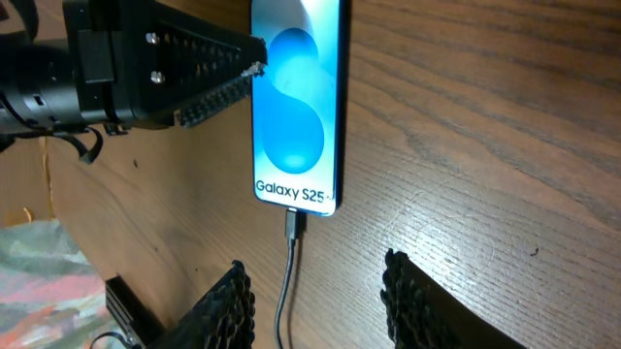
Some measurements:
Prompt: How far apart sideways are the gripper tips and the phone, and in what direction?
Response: 8 millimetres left, more or less.

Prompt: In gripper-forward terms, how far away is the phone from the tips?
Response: The phone is 154 millimetres ahead.

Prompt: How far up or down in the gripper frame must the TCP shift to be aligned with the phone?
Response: Around 31 millimetres up, I think.

